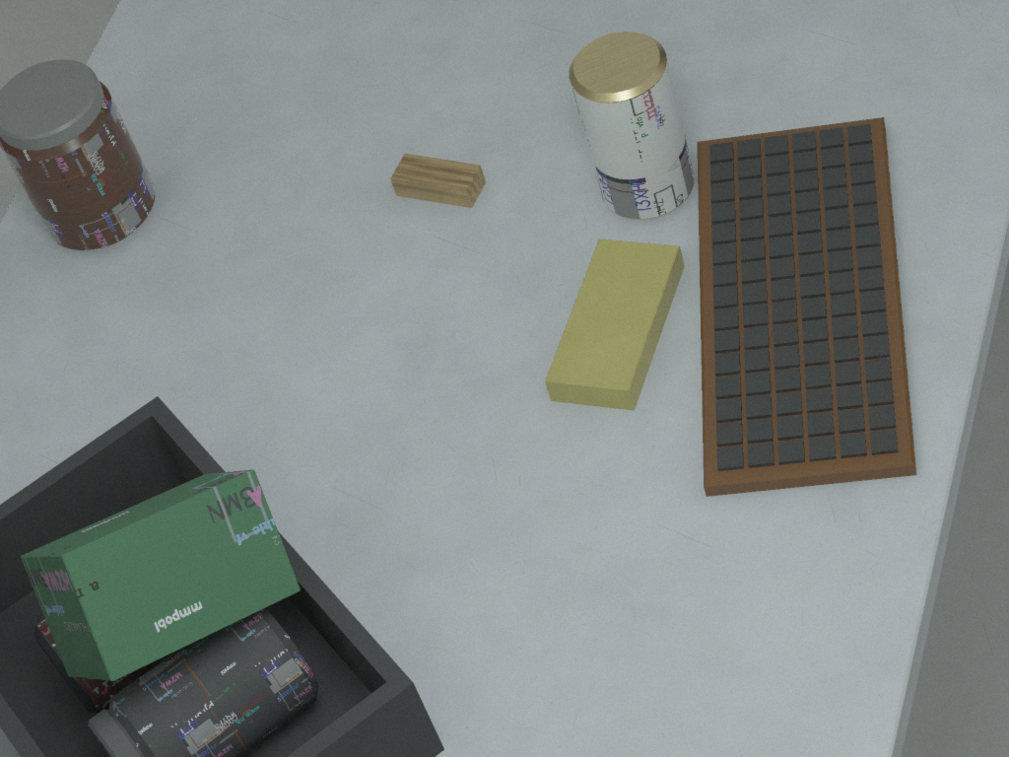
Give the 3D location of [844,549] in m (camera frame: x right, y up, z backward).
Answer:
(0.205, -0.103, -1.437)

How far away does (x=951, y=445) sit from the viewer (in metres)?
1.468

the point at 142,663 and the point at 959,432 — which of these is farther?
the point at 959,432

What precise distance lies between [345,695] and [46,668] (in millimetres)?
204

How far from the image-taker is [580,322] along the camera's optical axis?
1.569 metres

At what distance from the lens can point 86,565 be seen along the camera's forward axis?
1334mm

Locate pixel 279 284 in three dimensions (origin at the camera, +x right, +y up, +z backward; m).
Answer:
(-0.159, 0.067, -1.685)

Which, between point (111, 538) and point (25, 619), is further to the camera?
point (25, 619)

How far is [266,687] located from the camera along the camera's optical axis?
1393 millimetres

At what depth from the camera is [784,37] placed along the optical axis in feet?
5.672

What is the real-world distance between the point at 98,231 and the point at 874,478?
610mm

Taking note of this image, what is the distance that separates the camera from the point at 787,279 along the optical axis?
156.0cm

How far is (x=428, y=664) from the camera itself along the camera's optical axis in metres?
1.451

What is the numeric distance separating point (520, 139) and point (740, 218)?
0.200 meters

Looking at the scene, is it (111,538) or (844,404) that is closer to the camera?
(111,538)

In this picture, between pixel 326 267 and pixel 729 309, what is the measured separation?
0.304 metres

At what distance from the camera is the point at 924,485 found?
1453mm
